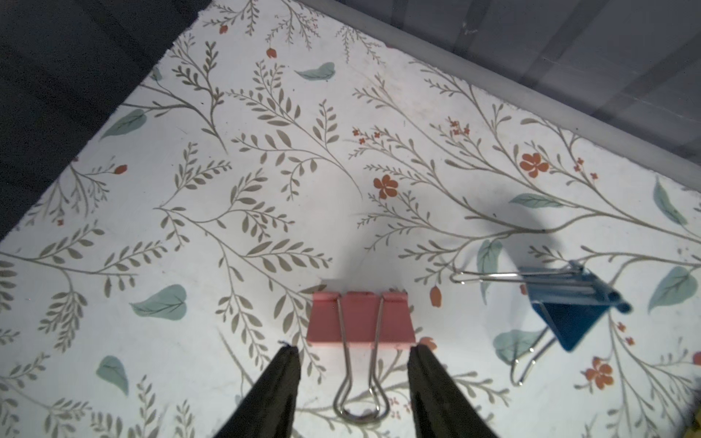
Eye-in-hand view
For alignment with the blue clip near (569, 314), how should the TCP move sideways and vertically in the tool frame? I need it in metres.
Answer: Right 0.082 m; up 0.016 m
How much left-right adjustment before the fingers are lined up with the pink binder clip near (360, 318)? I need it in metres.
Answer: Right 0.005 m
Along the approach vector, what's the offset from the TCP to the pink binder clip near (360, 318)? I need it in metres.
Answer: 0.024 m
